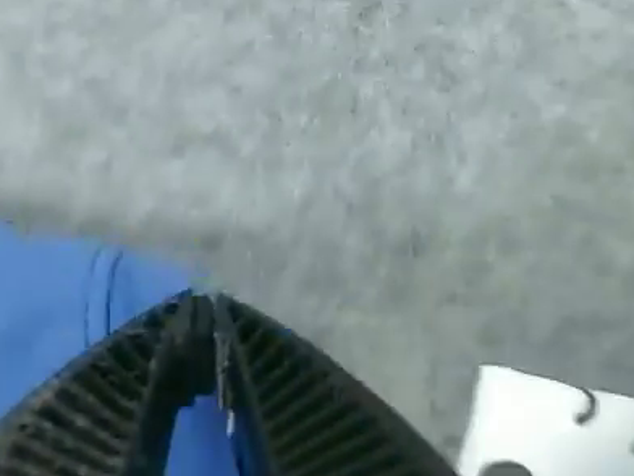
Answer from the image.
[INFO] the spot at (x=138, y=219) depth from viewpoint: 15 centimetres
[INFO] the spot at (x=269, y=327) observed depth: 13 centimetres
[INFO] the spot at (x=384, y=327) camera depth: 16 centimetres
